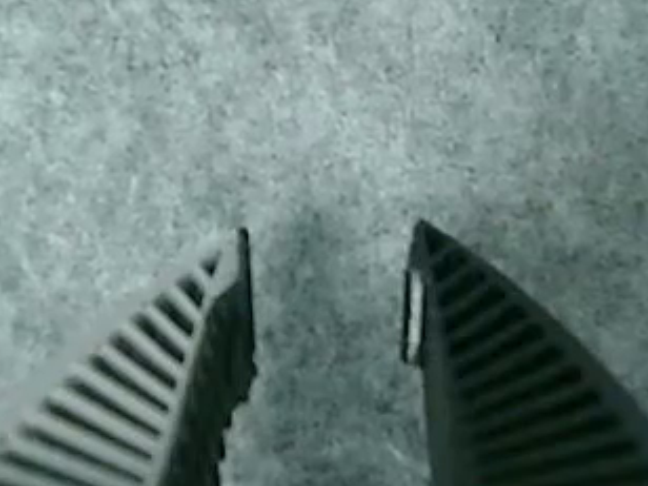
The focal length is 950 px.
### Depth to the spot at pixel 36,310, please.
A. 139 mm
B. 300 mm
A.

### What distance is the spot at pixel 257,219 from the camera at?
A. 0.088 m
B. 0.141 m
B.

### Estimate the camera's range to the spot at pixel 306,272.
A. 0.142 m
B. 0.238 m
A.

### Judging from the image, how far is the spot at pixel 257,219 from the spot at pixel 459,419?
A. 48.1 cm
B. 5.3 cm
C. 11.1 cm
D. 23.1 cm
B.

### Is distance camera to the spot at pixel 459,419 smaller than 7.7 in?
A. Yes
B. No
A.

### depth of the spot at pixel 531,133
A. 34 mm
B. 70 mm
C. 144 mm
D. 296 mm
C.

